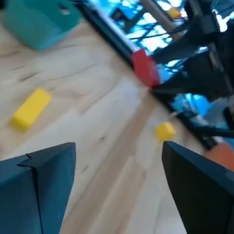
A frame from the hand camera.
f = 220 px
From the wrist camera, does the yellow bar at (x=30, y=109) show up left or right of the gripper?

Left, I think.

